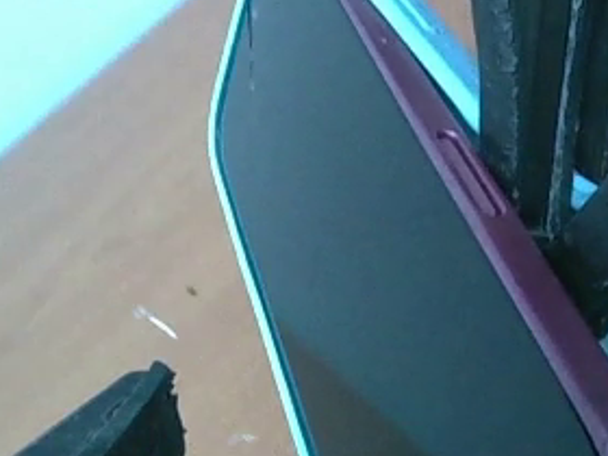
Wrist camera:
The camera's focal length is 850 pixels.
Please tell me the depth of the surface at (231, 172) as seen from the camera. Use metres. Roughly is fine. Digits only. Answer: 0.20
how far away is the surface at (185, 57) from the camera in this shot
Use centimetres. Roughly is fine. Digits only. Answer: 52
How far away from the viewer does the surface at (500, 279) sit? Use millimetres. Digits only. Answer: 104
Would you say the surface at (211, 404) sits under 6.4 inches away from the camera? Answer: no
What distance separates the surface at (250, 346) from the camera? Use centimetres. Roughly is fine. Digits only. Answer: 33
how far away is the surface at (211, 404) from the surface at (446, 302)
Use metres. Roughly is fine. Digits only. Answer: 0.21
